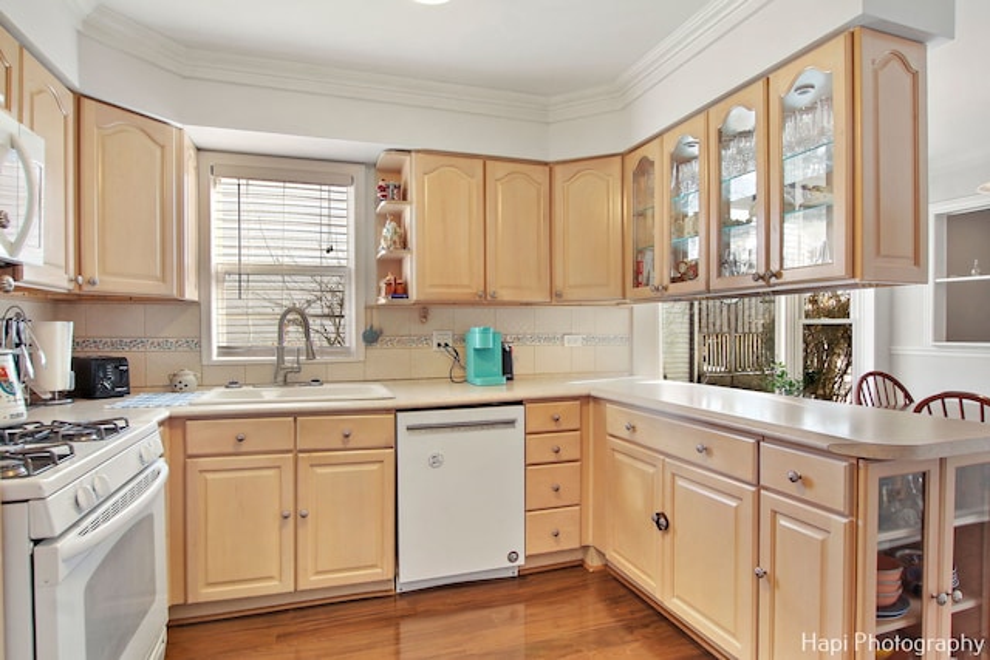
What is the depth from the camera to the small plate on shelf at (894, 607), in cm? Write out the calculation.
Opposite edges: (876, 617), (910, 600)
Real size across the view ≈ 10.1 cm
Size in pixels = √((910 - 876)² + (617 - 600)²) = 38 px
Focal length ≈ 530 px
Depth = focal length · real size / size in pixels = 530 · 10.1 / 38 = 140.9 cm
